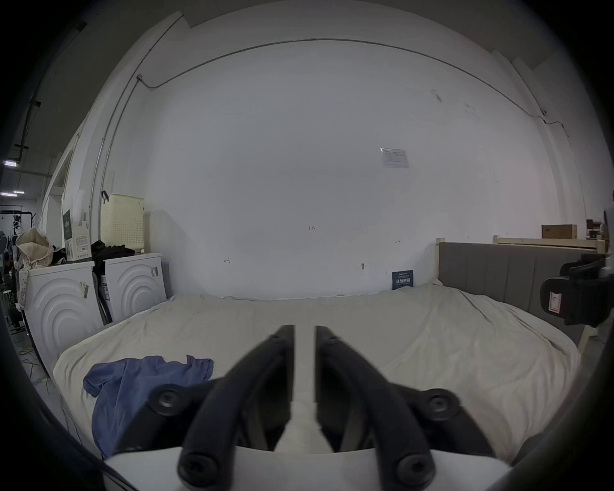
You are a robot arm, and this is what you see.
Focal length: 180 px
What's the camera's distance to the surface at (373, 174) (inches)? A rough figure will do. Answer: 47 inches
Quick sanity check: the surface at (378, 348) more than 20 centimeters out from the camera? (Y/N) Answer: Y
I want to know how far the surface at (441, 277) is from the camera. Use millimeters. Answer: 1044 millimeters
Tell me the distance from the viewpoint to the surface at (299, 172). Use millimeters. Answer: 1212 millimeters
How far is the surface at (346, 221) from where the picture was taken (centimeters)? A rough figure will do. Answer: 121 centimeters
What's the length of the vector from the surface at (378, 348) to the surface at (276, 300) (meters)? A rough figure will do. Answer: 0.76 meters
